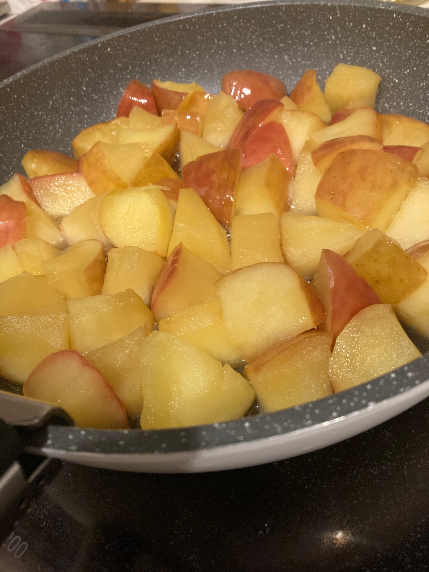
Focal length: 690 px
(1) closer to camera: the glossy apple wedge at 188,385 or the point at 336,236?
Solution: the glossy apple wedge at 188,385
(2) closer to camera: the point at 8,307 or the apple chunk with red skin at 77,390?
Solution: the apple chunk with red skin at 77,390
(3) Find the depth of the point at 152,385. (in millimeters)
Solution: roughly 226 mm
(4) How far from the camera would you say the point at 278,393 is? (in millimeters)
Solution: roughly 227 mm
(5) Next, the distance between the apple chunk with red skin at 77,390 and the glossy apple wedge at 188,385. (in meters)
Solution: roughly 0.036 m
